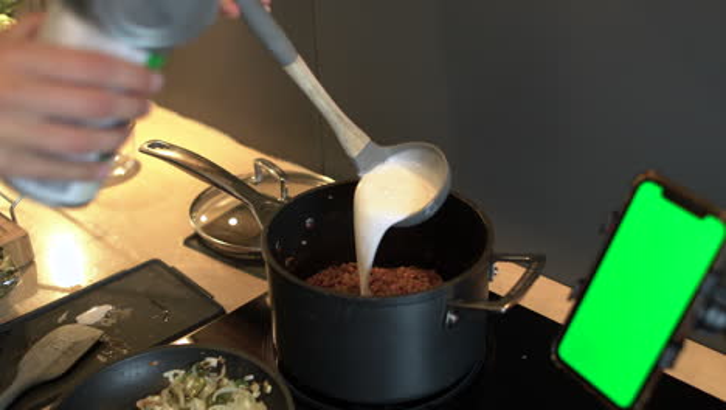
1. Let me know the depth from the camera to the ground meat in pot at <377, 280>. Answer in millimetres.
1119 mm
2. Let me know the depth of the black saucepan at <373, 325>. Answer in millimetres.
967 mm
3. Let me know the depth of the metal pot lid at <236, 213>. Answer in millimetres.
1332 mm
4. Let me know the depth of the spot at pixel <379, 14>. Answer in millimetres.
1287 mm
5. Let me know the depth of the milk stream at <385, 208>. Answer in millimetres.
1059 mm
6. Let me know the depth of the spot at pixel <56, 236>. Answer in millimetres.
1333 mm
